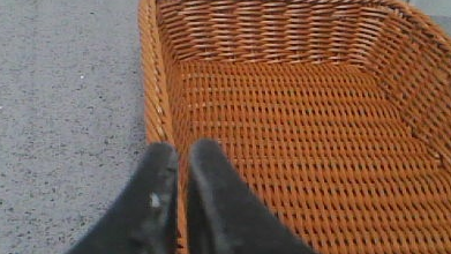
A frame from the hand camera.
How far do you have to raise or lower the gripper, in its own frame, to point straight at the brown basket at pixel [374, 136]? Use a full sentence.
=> The up/down move of the end effector in its own frame that lines it up with the brown basket at pixel [374, 136] is 133 mm down.
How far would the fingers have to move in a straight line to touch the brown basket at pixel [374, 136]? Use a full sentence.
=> Right now, the brown basket at pixel [374, 136] is 329 mm from the gripper tips.
